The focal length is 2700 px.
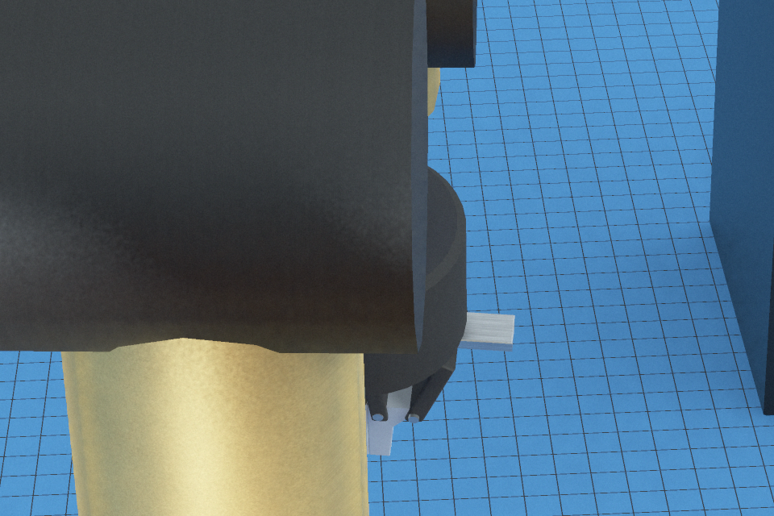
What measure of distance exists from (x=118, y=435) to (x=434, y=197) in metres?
0.509

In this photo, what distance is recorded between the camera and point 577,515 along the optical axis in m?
2.547

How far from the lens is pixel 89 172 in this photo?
1.684ft

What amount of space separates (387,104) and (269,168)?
0.083 feet

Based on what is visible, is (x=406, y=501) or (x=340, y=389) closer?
(x=340, y=389)

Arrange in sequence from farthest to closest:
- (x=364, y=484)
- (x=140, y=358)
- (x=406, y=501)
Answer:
(x=406, y=501), (x=364, y=484), (x=140, y=358)

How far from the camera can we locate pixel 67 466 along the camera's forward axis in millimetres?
2635

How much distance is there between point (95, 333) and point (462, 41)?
1.300 feet

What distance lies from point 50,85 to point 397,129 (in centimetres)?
6.7

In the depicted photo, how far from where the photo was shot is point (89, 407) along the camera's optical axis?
0.564m

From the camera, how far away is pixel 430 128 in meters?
3.216

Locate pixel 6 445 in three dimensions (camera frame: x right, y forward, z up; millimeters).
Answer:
(-377, 2668, -185)

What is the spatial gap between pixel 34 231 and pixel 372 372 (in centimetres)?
54.7

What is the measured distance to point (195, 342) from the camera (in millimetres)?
541

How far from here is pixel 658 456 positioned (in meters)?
2.626

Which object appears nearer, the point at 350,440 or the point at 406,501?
the point at 350,440

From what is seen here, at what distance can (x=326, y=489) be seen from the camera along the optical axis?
0.573m

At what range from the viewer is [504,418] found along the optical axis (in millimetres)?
2689

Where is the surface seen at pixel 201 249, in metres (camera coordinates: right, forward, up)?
(-0.035, 0.517, 0.002)

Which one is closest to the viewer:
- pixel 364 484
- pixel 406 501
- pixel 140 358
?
pixel 140 358

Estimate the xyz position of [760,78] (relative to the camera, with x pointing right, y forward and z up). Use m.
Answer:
(0.362, 2.613, 0.174)

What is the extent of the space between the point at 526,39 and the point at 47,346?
9.497 feet

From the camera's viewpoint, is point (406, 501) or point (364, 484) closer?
point (364, 484)
